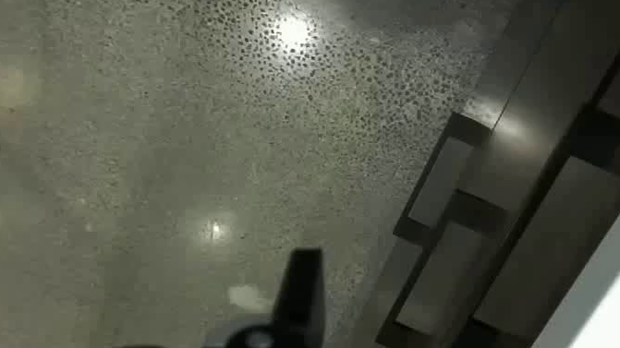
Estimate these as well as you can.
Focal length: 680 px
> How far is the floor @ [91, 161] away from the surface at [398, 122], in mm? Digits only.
612
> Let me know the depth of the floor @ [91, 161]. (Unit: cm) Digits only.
138.9
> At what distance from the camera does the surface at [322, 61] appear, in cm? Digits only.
122.2
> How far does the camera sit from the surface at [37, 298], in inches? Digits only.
60.8
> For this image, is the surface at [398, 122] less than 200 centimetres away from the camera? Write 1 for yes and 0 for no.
1
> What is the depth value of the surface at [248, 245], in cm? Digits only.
140.6
